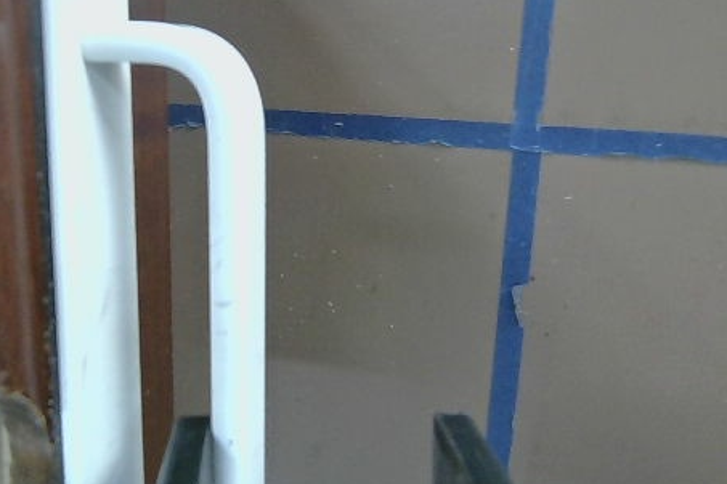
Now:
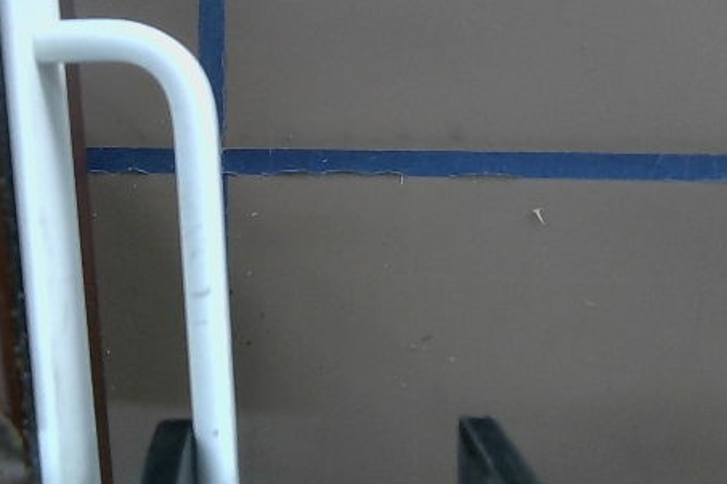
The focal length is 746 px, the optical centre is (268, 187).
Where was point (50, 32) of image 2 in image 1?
moved
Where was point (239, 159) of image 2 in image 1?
[558, 137]
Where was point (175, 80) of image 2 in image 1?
moved
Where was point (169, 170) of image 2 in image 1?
[476, 145]
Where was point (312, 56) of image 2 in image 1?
[656, 28]
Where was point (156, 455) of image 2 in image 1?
on the gripper
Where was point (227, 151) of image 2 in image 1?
[544, 128]
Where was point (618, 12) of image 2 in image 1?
out of view
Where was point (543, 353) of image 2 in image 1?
out of view
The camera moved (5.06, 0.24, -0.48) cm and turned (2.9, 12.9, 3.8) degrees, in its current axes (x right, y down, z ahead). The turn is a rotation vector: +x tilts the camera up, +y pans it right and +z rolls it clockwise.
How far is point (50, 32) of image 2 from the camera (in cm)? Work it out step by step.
Same point in image 1: it moved, so can't triangulate
Depth by eye ≈ 12.8 cm
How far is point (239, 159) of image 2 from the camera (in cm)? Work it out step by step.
Same point in image 1: (558, 137)
Lens distortion: small
With the camera's turn undone = (558, 137) rotated by (-2.9, -12.9, -3.8) degrees = (375, 164)
Shift in x = 375 − 239 = 136 px
Pixels from centre = 375 − 268 = 107 px
Depth = (focal length × move right − pixels from centre × move ahead) ÷ shift = (746 × 5.06 − 107 × (-0.48)) ÷ 136 = (3774.76 − (-51.36)) ÷ 136 = 3826.12 ÷ 136 = 28.1 cm
